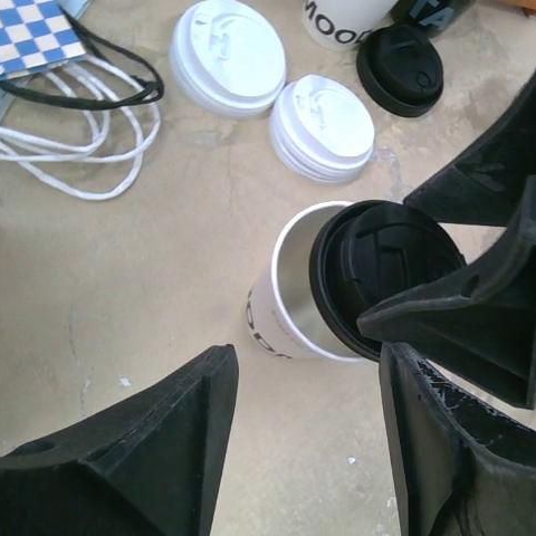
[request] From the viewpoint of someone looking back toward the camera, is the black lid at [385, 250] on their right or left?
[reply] Left
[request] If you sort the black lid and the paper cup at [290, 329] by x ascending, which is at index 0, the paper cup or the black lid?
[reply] The paper cup
